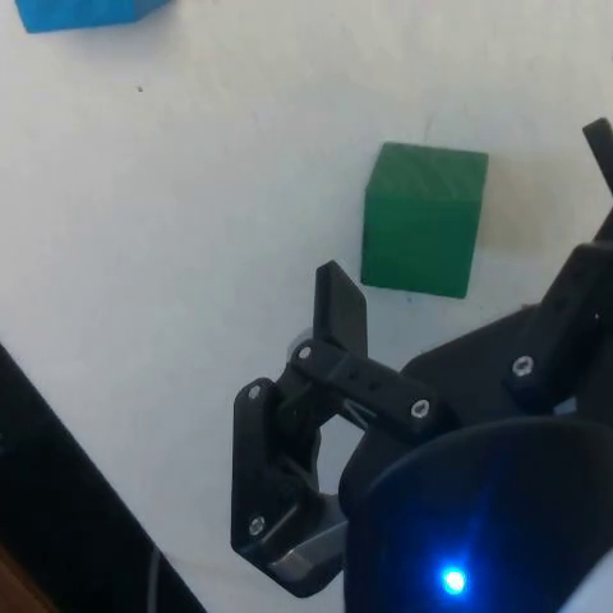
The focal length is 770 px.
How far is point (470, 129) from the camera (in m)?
0.350
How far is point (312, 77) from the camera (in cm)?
35.0
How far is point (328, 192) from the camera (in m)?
0.382
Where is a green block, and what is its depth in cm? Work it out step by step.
Location: (423, 221)
Endpoints: (411, 290), (430, 147)
Span in pixels = sqrt((430 - 411)^2 + (290 - 147)^2) = 144 px
Real span ≈ 6.6 cm
Distance from the camera = focal length * real span / span in pixels = 770 * 6.6 / 144 = 35.3 cm
